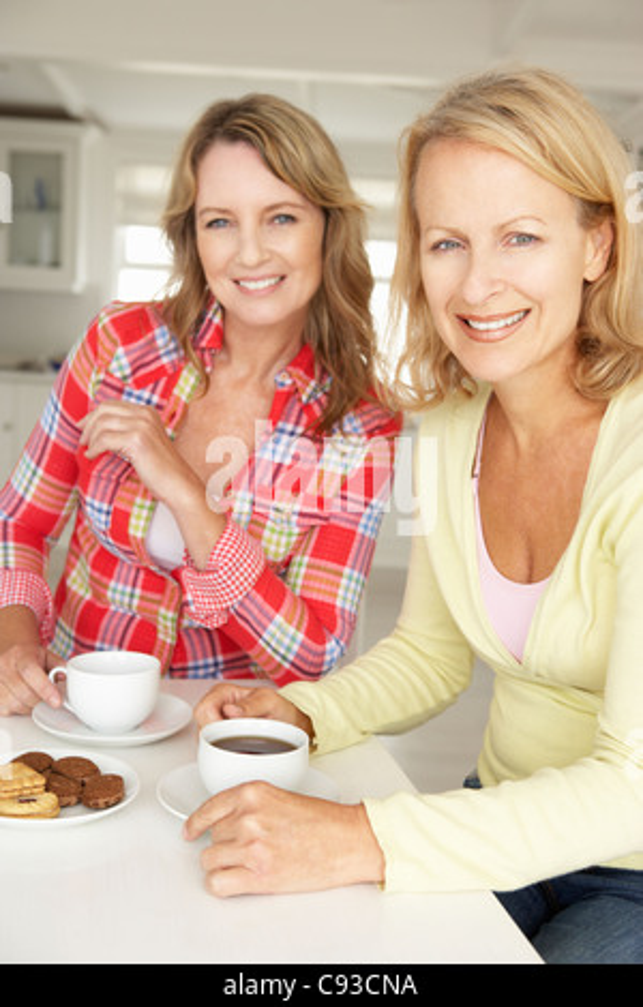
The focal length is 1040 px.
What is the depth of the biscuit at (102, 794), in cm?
93.4
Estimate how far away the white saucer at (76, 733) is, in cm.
117.3
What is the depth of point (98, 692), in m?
1.130
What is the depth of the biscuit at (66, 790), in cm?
93.8
